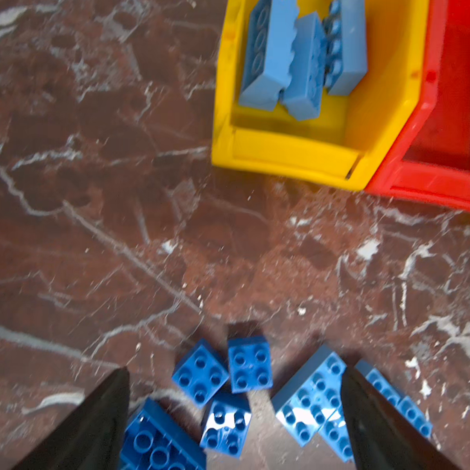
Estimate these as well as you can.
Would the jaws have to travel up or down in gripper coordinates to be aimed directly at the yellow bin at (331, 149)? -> In the gripper's frame, pointing straight at the yellow bin at (331, 149) requires the gripper to move up.
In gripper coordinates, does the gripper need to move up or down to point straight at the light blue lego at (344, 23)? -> In the gripper frame, pointing straight at the light blue lego at (344, 23) requires the gripper to move up.
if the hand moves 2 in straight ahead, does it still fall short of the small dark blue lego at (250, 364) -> yes
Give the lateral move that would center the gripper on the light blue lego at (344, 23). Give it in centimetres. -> My estimate is 8.7 cm to the right.
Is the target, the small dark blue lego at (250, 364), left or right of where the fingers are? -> For the small dark blue lego at (250, 364), it's right.
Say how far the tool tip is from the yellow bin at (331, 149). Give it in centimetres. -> Around 15.8 cm to the yellow bin at (331, 149).
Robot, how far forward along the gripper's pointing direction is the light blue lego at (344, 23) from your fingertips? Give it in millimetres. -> Close to 187 mm.
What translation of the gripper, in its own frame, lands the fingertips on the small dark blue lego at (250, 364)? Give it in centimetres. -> The hand-frame displacement from the fingertips to the small dark blue lego at (250, 364) is 1.3 cm to the right, 8.6 cm down and 7.7 cm forward.
